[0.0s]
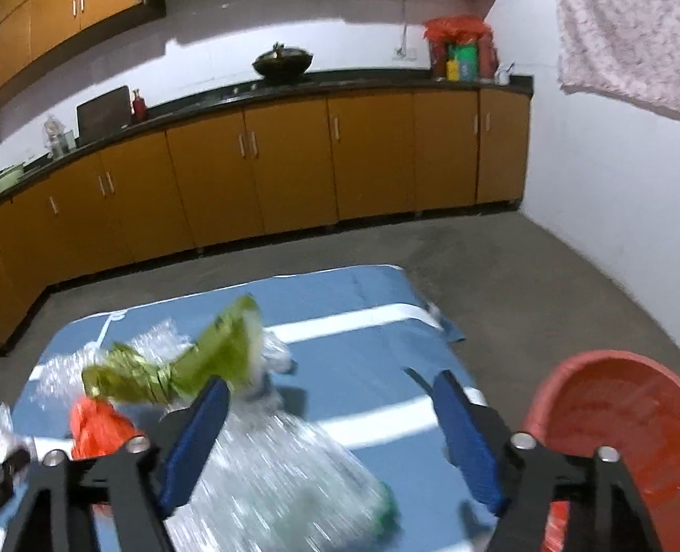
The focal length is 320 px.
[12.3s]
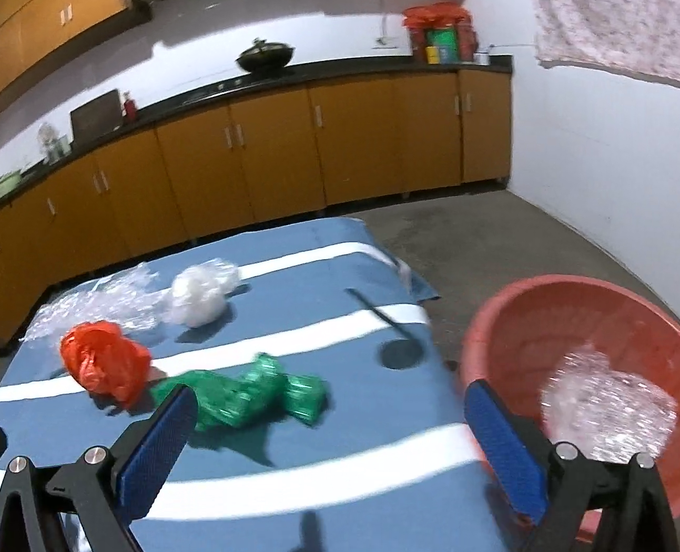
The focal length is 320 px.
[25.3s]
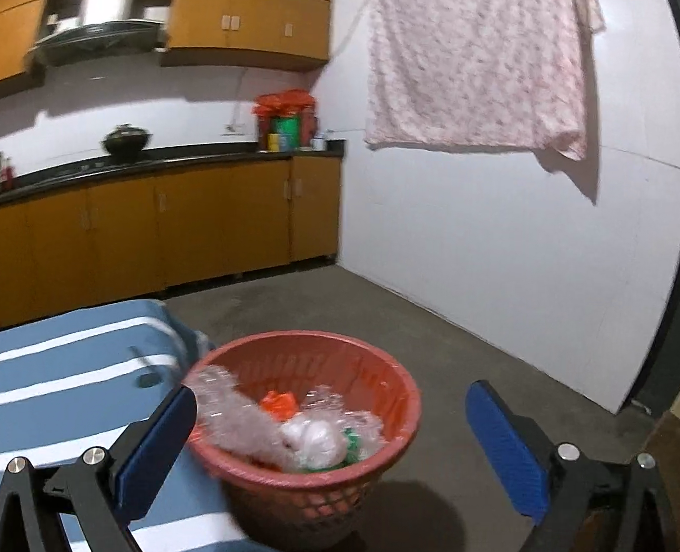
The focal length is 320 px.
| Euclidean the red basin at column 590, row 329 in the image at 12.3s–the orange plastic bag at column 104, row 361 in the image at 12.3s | 49.1 cm |
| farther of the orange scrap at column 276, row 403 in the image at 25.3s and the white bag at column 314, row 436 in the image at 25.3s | the orange scrap |
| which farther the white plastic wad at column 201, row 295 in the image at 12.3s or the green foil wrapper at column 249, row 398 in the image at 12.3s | the white plastic wad |
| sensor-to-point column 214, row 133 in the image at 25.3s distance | 199.9 cm |
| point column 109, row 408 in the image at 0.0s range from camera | 19.8 cm |
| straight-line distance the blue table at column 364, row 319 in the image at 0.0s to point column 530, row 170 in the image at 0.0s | 179.9 cm |
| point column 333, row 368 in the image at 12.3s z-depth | 23.7 cm |
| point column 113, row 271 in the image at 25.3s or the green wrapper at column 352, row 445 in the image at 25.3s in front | the green wrapper at column 352, row 445 in the image at 25.3s |
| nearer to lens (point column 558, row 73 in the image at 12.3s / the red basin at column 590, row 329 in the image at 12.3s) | the red basin at column 590, row 329 in the image at 12.3s |
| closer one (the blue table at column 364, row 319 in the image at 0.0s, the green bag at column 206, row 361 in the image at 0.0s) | the green bag |
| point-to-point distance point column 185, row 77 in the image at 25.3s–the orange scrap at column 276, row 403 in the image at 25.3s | 224.8 cm |
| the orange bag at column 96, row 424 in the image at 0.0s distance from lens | 17.5 cm |
